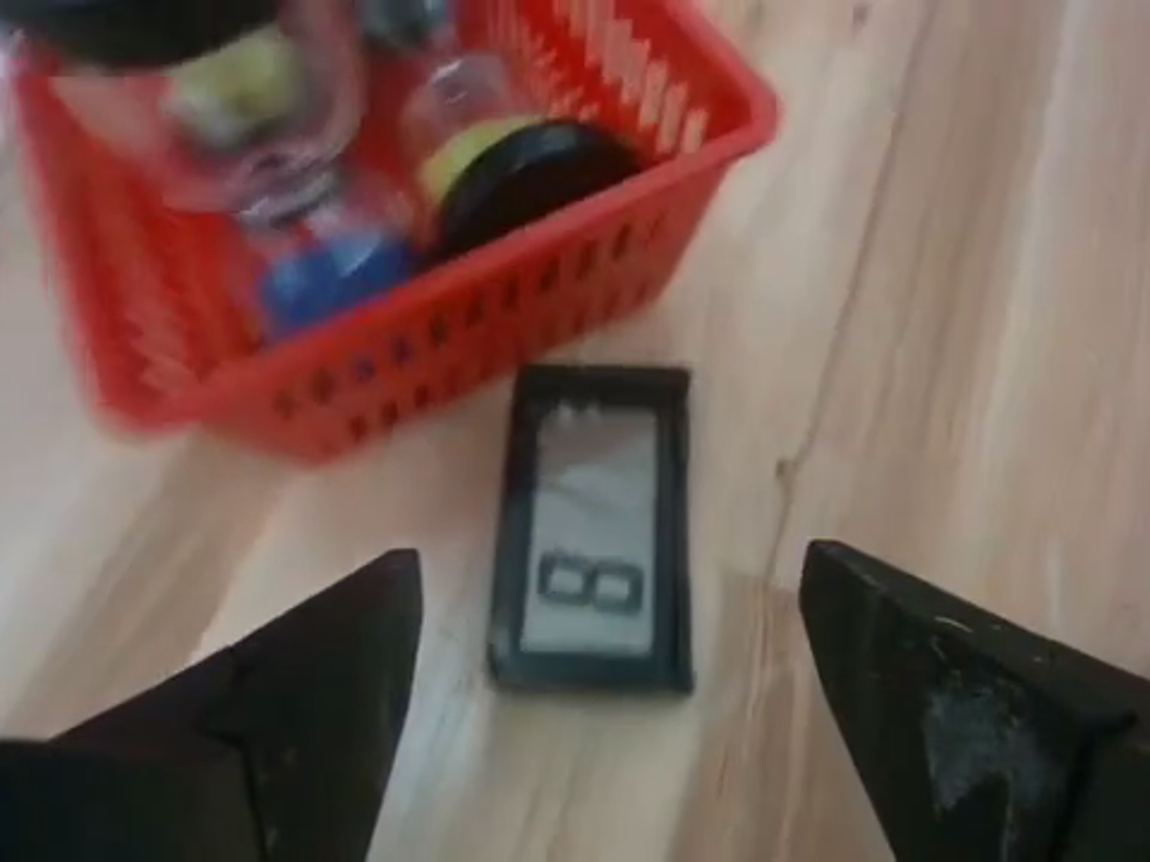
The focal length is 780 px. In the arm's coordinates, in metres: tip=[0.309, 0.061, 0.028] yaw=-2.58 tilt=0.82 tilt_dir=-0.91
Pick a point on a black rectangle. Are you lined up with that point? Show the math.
Black rectangle: pixel (597, 556)
Going straight down, the gripper lands at: (627, 623)
Offset right in the picture ≈ -0.004 m
Offset up in the picture ≈ 0.012 m
Picture right, in the arm's axes = (cos(yaw), sin(yaw)) = (cos(-2.58), sin(-2.58)) = (-0.846, -0.533)
Picture up, in the arm's axes = (-sin(yaw), cos(yaw)) = (0.533, -0.846)
Move = offset right × picture right + offset up × picture up = -0.004 × (-0.846, -0.533) + 0.012 × (0.533, -0.846) = (0.010, -0.008) m
Target = tip + move = (0.309, 0.061) + (0.010, -0.008) = (0.319, 0.053) m
Distance to move = √(0.010² + (-0.008)²) = 0.013 m
Lined up (within 0.02 m)? 0.013 < 0.02, so yes
